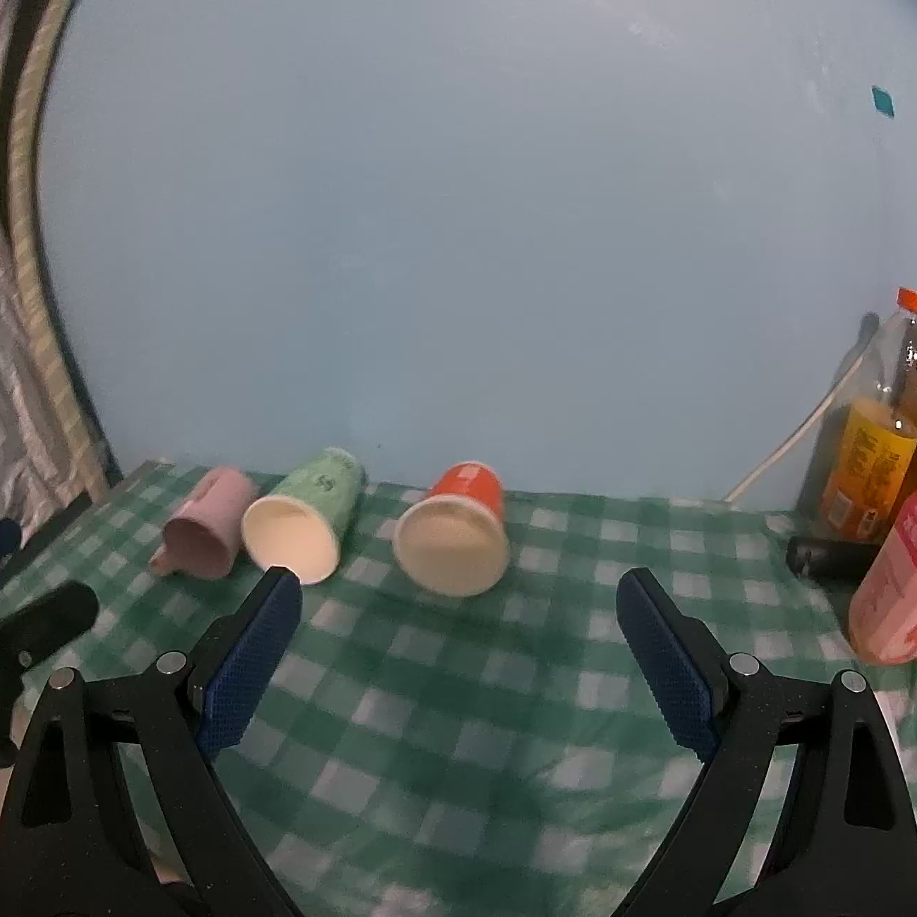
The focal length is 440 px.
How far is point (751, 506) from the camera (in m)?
0.397
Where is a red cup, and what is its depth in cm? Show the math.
Position in the image: (456, 530)
Endpoints: (425, 497), (502, 576)
Apparent size = √((502 - 425)² + (576 - 497)²) = 110 px
Physical size ≈ 8.4 cm
Depth = focal length × physical size / apparent size = 440 × 8.4 / 110 = 33.6 cm
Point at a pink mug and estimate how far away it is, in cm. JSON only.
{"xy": [206, 530], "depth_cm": 34.0}
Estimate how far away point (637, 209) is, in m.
0.294
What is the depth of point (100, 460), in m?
0.548
